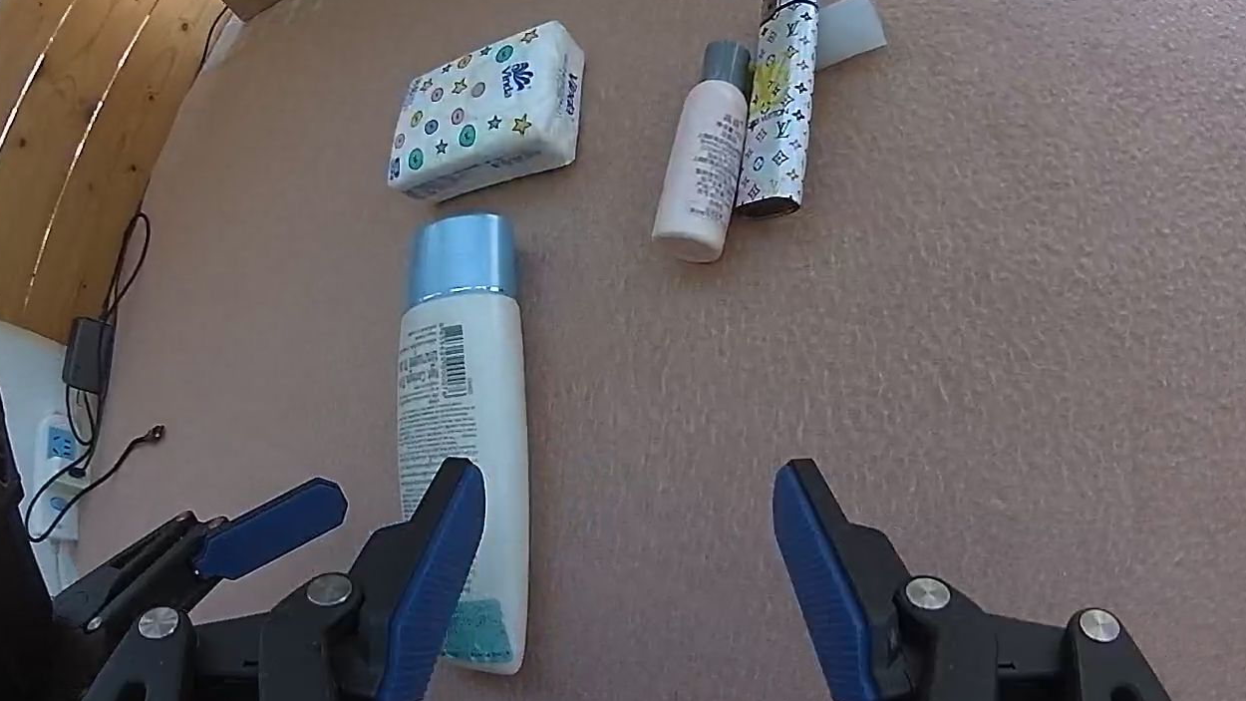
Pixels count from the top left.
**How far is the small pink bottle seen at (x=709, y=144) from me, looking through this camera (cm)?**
17.1

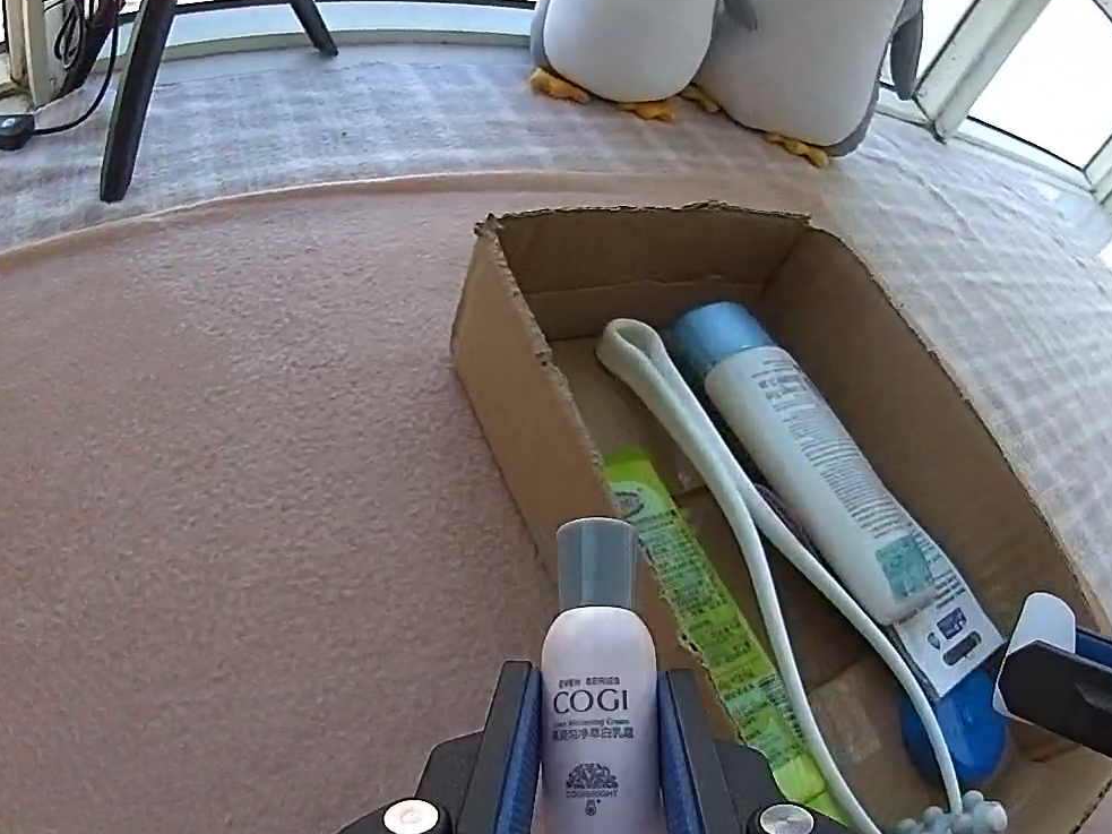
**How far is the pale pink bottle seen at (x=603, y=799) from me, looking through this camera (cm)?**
10.6

